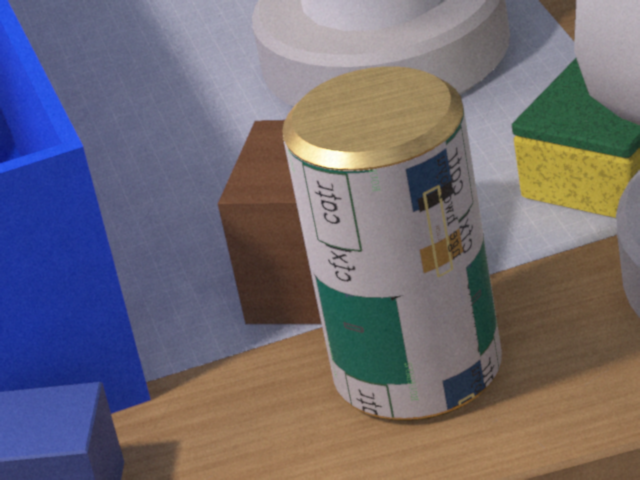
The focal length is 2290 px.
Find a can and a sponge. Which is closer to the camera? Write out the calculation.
Can: pixel (395, 241), depth ≈ 81.6 cm
Sponge: pixel (574, 148), depth ≈ 94.5 cm
Depths: 81.6 < 94.5
Closer to the camera: can
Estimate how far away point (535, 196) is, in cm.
97.1
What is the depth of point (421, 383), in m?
0.852
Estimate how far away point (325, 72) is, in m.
1.039
